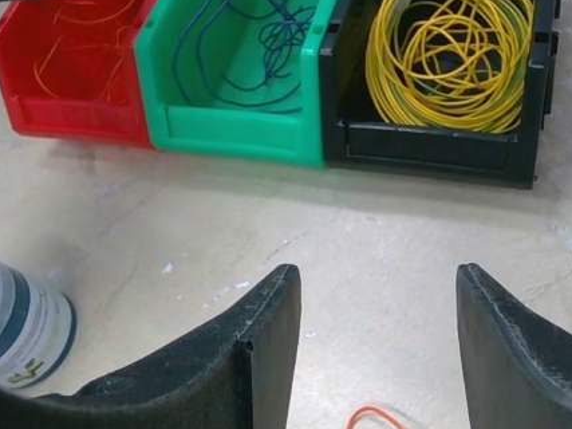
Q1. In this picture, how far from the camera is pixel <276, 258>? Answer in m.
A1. 0.360m

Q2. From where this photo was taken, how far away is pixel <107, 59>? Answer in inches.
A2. 19.6in

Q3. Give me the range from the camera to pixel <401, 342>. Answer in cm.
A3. 30.8cm

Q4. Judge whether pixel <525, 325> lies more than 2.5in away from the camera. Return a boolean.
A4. true

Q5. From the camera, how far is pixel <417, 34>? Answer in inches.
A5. 13.6in

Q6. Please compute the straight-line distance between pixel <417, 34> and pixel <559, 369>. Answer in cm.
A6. 30.3cm

